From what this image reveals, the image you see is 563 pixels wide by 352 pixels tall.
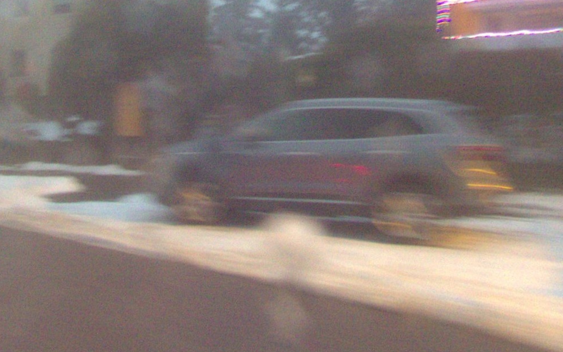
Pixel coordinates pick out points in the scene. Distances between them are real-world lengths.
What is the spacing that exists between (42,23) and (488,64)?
20.9 m

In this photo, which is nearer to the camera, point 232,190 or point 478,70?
point 232,190

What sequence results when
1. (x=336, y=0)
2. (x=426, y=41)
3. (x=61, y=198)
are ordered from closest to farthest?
(x=61, y=198)
(x=426, y=41)
(x=336, y=0)

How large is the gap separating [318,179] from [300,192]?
26cm

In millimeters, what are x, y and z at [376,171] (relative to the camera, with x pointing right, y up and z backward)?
(1057, 63, -6777)

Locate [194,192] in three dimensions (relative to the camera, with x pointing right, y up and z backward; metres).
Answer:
(-1.12, -0.20, -7.34)

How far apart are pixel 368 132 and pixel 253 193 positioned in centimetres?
153

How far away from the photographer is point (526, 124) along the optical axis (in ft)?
32.2

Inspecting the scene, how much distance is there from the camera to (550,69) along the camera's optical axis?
9596mm

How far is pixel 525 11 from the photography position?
23684 mm

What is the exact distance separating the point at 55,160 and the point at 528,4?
19.3 meters

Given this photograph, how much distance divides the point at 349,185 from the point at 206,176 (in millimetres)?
1772

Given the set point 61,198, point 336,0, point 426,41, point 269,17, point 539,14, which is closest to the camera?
point 61,198

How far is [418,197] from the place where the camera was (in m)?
6.64

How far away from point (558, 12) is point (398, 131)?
19932 mm

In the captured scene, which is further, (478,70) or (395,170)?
(478,70)

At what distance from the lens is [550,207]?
9699 mm

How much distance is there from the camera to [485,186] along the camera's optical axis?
6.48m

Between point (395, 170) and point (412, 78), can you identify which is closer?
point (395, 170)

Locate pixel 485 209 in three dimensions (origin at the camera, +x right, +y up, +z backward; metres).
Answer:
(2.11, -0.33, -6.50)

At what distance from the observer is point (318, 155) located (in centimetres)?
694

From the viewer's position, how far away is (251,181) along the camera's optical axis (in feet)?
23.5

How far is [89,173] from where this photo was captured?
42.7 feet
